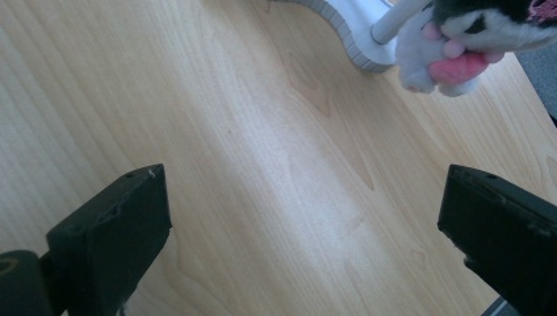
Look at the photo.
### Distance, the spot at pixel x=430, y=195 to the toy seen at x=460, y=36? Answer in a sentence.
The 3D distance between the spot at pixel x=430, y=195 and the toy seen at x=460, y=36 comes to 155 mm.

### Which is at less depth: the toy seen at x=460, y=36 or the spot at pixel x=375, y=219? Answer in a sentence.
In the depth comparison of the toy seen at x=460, y=36 and the spot at pixel x=375, y=219, the closer one is the toy seen at x=460, y=36.

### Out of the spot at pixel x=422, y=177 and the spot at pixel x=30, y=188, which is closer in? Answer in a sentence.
Comparing how far the spot at pixel x=422, y=177 and the spot at pixel x=30, y=188 are from the camera, the nearer is the spot at pixel x=30, y=188.

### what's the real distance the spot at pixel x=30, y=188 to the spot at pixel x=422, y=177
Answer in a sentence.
The vector from the spot at pixel x=30, y=188 to the spot at pixel x=422, y=177 has a length of 300 mm.

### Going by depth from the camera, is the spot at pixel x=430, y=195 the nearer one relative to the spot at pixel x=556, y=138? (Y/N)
Y

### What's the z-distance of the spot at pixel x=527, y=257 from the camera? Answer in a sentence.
Seen from the camera, the spot at pixel x=527, y=257 lies at a depth of 63 mm.

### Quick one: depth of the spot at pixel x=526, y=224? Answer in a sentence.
The distance from the camera to the spot at pixel x=526, y=224 is 62 mm.

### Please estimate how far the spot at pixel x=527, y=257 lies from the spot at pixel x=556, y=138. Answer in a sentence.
distance from the spot at pixel x=527, y=257 to the spot at pixel x=556, y=138 is roughly 337 mm

